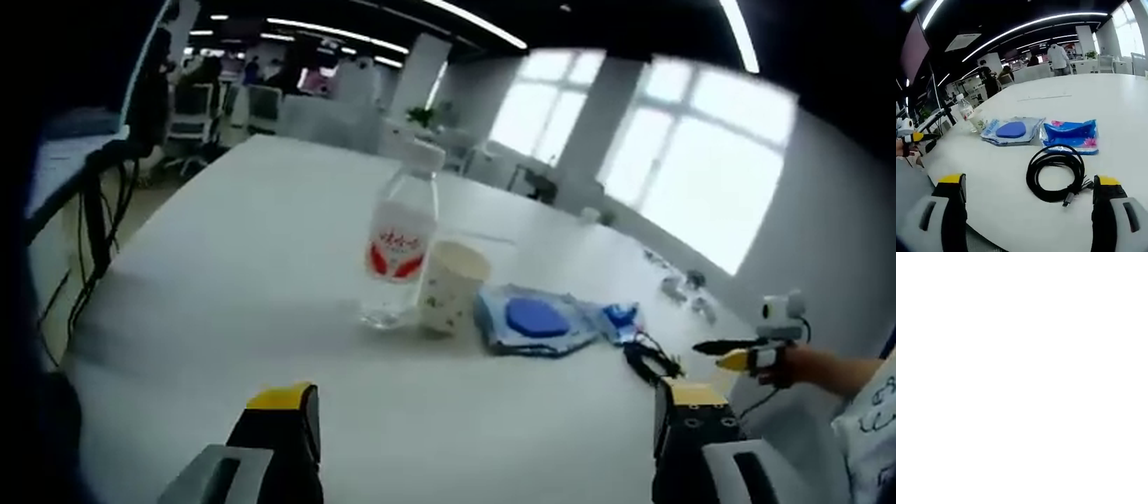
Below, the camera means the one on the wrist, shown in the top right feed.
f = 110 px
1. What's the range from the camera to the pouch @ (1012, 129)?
Its depth is about 349 mm.
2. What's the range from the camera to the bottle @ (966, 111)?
Its depth is about 412 mm.
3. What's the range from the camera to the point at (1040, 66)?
Its depth is about 1106 mm.
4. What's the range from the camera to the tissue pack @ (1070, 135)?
Its depth is about 237 mm.
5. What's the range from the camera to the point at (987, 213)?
Its depth is about 148 mm.
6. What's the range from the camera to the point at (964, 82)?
Its depth is about 4577 mm.
